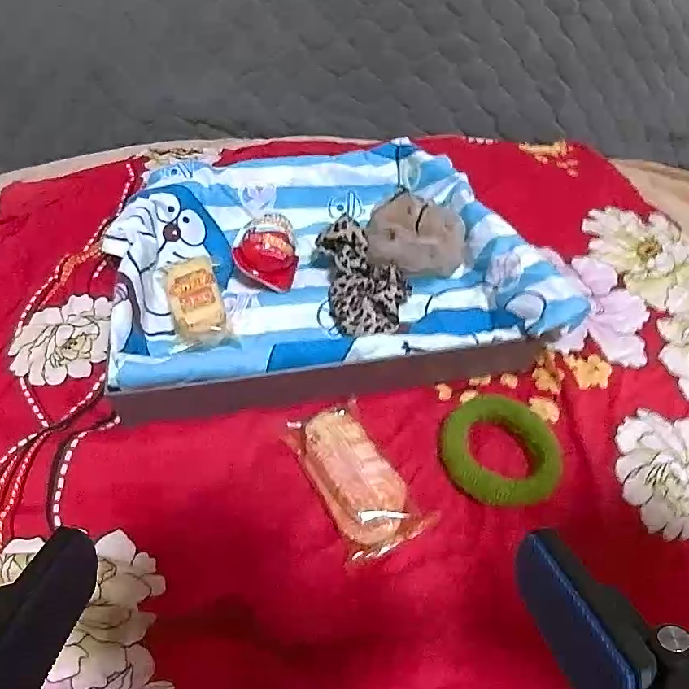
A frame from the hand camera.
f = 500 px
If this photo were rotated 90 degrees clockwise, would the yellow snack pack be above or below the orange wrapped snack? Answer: above
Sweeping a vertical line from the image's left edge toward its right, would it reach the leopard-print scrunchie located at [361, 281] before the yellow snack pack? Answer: no
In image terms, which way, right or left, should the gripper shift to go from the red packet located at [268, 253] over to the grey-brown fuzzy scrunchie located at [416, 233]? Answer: right
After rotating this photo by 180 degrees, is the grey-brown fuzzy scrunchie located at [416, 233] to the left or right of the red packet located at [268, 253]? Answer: left
